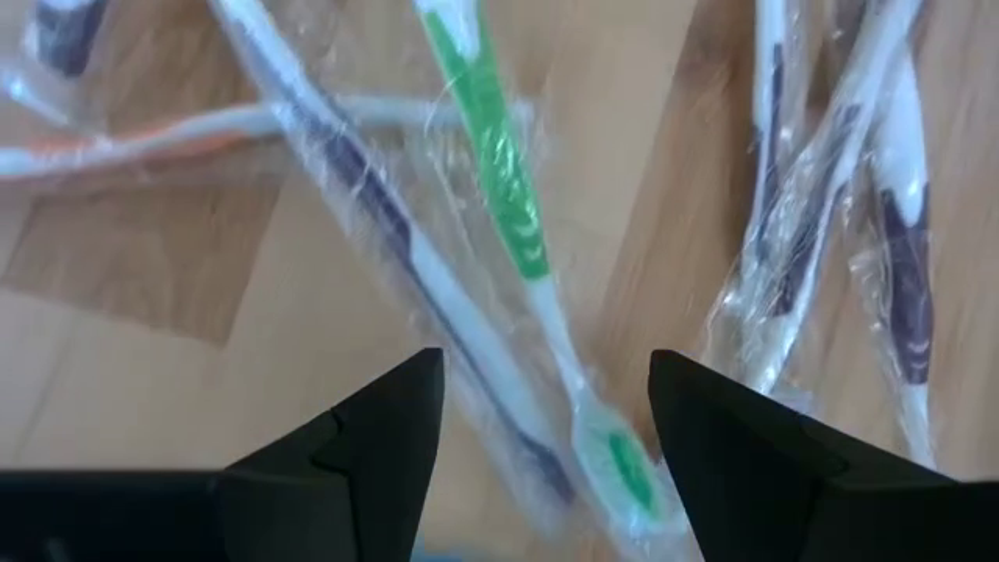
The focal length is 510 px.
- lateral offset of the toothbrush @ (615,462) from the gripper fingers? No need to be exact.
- 2 cm to the right
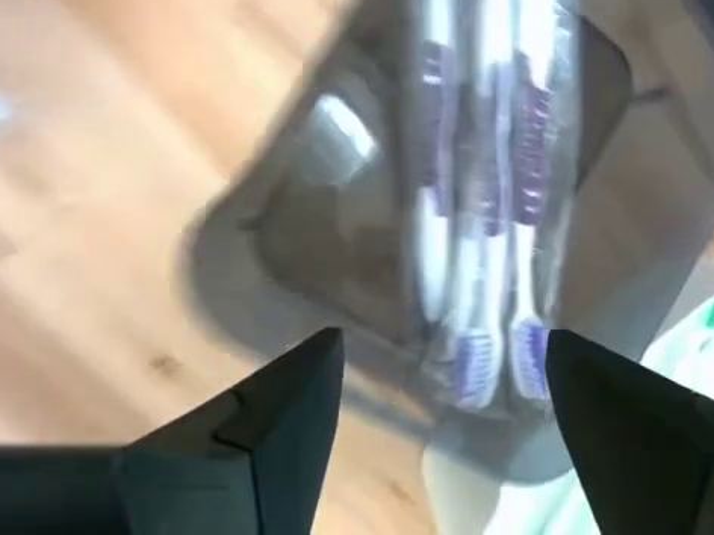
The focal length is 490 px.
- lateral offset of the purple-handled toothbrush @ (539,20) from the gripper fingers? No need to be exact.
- 4 cm to the right
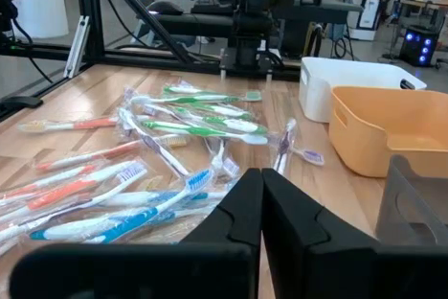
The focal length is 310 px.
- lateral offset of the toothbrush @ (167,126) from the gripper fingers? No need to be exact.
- 10 cm to the left
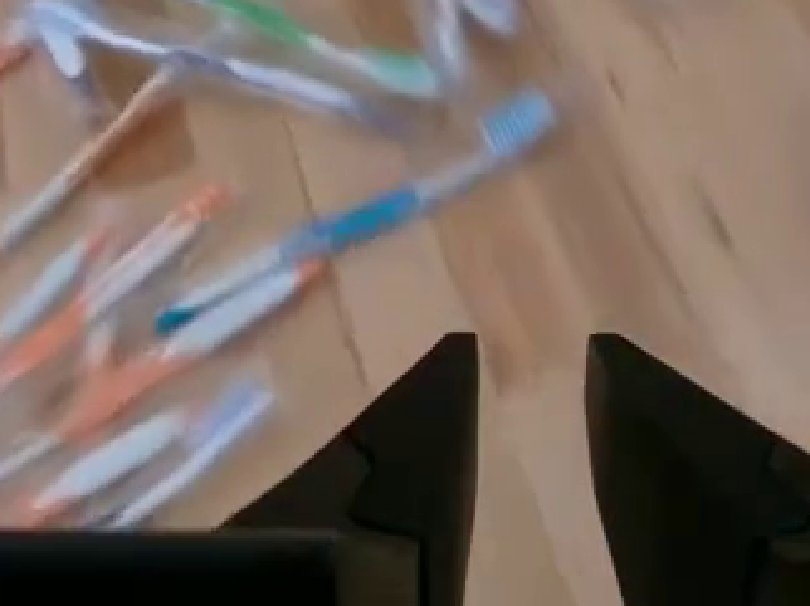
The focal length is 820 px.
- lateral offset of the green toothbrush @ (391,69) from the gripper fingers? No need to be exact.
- 4 cm to the left
